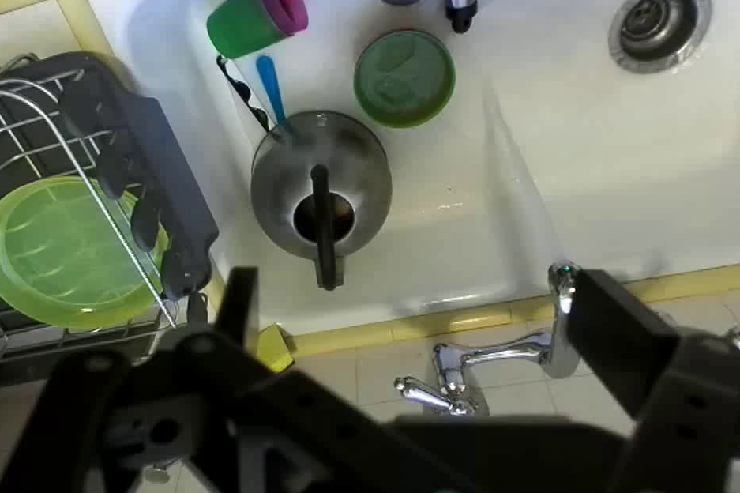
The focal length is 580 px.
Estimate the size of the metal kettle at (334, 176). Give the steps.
Actual size ≈ 19.2 cm
Edge pixels: (273, 241), (374, 136)
Size in pixels = √((374 - 273)² + (241 - 136)²) = 146 px
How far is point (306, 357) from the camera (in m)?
0.790
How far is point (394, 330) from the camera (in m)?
0.775
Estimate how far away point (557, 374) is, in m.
0.537
